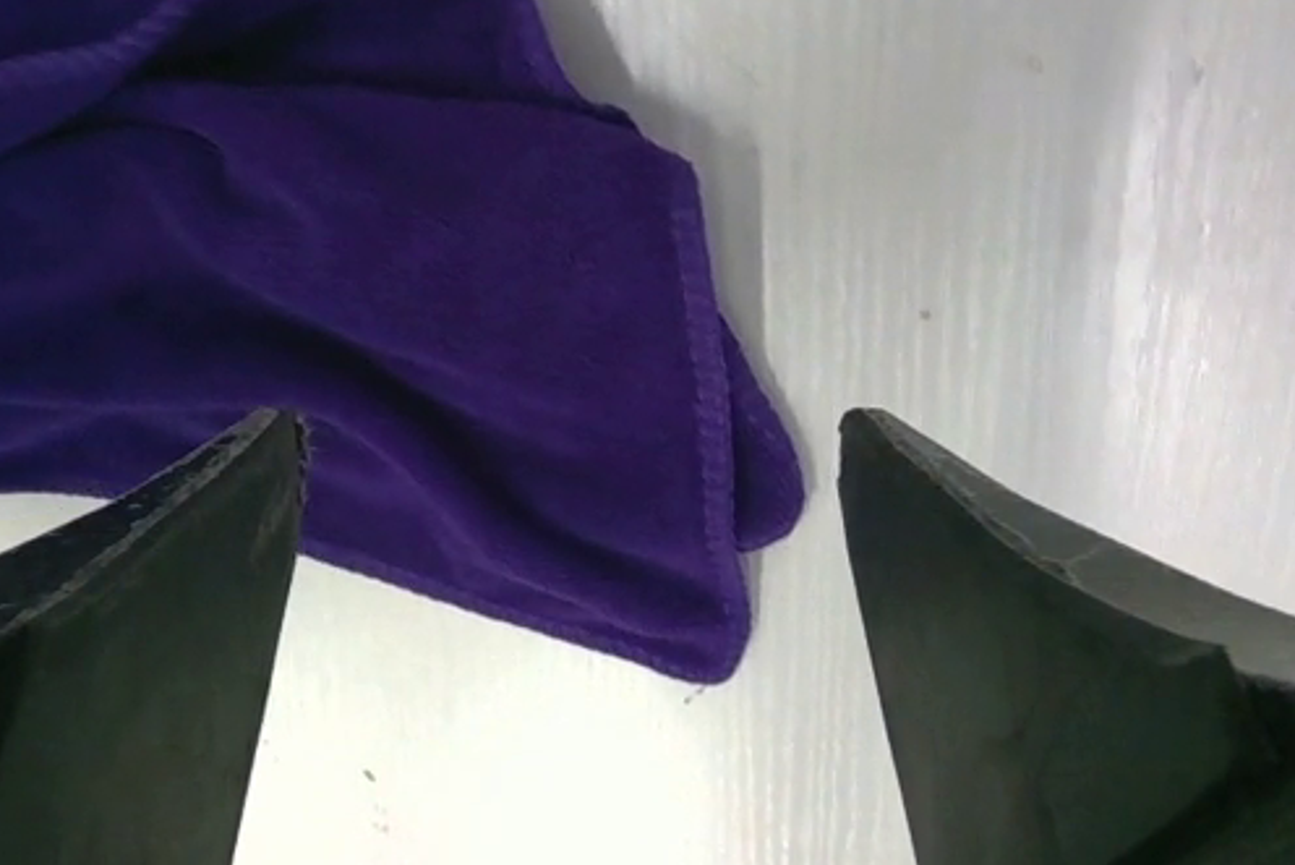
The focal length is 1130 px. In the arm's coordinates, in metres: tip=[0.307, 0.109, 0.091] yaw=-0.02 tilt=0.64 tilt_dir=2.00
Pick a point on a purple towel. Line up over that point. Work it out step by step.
Purple towel: at (82, 155)
Where the gripper would land: (684, 285)
Offset right in the image ≈ -0.120 m
Offset up in the image ≈ 0.021 m
Image right, in the arm's axes = (cos(yaw), sin(yaw)) = (cos(-0.02), sin(-0.02)) = (1.000, -0.020)
Image up, in the arm's axes = (-sin(yaw), cos(yaw)) = (0.020, 1.000)
Move = offset right × image right + offset up × image up = -0.120 × (1.000, -0.020) + 0.021 × (0.020, 1.000) = (-0.120, 0.023) m
Target = tip + move = (0.307, 0.109) + (-0.120, 0.023) = (0.187, 0.132) m
Length of the move = √((-0.120)² + 0.023²) = 0.122 m
Lined up already (within 0.02 m)? 0.122 ≥ 0.02, so no
